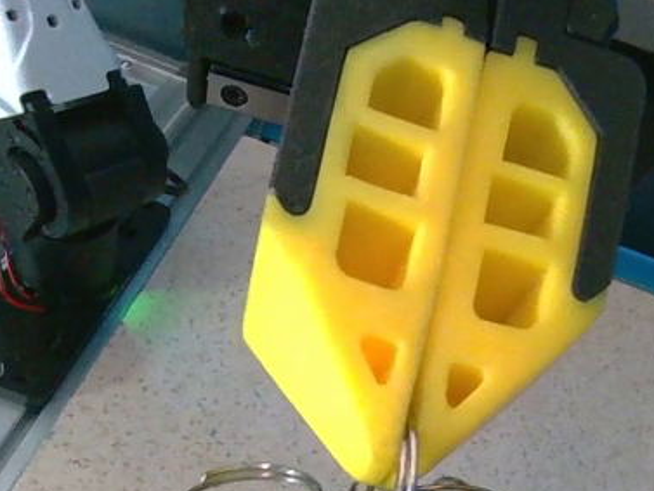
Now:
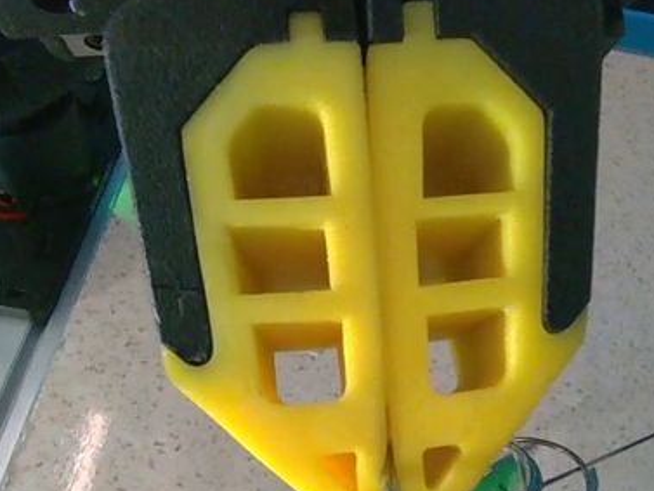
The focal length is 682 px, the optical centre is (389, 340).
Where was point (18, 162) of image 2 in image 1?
[56, 263]
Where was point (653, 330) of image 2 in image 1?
out of view
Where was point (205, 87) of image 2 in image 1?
moved
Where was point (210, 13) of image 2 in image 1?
moved
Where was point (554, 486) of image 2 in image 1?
out of view
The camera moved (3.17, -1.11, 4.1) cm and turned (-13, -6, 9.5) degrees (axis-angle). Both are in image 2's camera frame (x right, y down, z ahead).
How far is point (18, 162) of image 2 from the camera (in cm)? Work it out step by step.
Match in image 1: (56, 263)
Lens distortion: small
Without the rotation = (56, 263) rotated by (13, 6, -9.5) degrees = (108, 159)
Shift in x = 108 − 18 = 90 px
Pixels from centre = 108 − 389 = -281 px
Depth = (focal length × move right − pixels from centre × move ahead) / shift = (682 × 3.17 − (-281) × 4.1) / 90 = (2161.94 − (-1152.1)) / 90 = 3314.04 / 90 = 36.8 cm
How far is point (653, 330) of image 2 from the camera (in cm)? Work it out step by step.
Match in image 1: out of view, so can't triangulate
Depth by eye ≈ 43.7 cm
